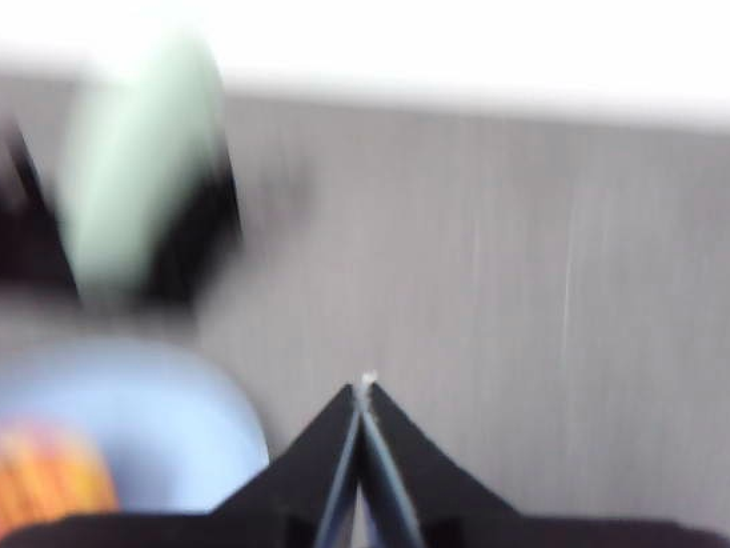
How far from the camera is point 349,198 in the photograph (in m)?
0.545

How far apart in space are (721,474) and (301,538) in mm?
360

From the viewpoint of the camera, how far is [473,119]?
26.68 inches

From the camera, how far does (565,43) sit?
26.63 inches

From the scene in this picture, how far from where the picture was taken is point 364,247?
1.614 feet

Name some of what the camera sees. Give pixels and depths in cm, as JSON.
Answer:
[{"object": "apple", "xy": [7, 491], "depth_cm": 23.9}, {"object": "blue plate", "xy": [155, 411], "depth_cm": 36.3}]

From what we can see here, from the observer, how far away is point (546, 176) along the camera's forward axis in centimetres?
58.2

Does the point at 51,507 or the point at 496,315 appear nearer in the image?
the point at 51,507

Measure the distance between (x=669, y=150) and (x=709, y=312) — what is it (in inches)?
9.97

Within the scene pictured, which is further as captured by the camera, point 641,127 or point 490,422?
point 641,127

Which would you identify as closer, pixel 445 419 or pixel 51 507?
pixel 51 507

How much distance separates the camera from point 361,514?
314mm

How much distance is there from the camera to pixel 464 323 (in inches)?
16.90

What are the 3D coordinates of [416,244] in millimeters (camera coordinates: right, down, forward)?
(42, -24, 497)

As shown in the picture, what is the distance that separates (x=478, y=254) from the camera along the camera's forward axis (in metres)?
0.490

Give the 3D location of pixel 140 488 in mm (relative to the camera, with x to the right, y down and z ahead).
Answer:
(-121, 116, 323)

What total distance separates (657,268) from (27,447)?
445 millimetres

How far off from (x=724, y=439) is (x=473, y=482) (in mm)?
345
